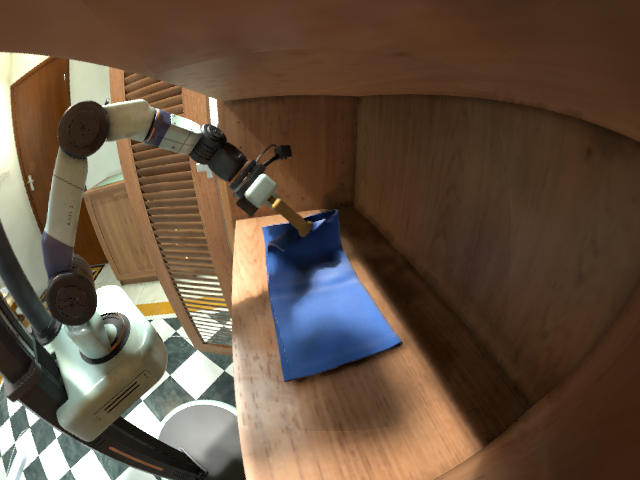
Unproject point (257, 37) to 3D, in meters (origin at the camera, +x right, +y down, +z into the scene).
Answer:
(-0.029, -0.095, 0.084)

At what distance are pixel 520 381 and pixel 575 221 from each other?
0.22 meters

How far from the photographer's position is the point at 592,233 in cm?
12.6

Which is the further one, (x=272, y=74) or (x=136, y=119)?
(x=136, y=119)

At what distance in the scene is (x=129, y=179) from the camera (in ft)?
1.89

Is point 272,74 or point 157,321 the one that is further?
point 157,321

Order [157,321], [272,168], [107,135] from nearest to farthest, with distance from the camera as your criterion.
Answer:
[107,135] → [272,168] → [157,321]

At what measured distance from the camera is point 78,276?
201mm

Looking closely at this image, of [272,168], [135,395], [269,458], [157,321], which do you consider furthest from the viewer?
[157,321]

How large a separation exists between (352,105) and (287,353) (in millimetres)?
593

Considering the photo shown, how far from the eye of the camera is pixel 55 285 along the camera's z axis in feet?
0.56

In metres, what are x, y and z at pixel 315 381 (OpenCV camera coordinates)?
(-0.005, 0.173, 0.264)

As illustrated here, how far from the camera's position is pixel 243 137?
548 mm

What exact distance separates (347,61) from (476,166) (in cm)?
23.0

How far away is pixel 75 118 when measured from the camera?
0.492 ft

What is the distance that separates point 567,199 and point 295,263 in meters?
0.43

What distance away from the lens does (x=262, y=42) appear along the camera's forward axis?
0.09 metres

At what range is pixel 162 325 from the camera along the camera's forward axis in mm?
1212

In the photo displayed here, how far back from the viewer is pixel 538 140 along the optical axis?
170 mm

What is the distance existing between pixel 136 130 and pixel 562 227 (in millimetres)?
509

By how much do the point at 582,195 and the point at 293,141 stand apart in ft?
1.95

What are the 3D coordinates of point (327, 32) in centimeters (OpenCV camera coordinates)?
(0.3, -9.5, 8.3)

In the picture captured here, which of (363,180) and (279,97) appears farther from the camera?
(363,180)
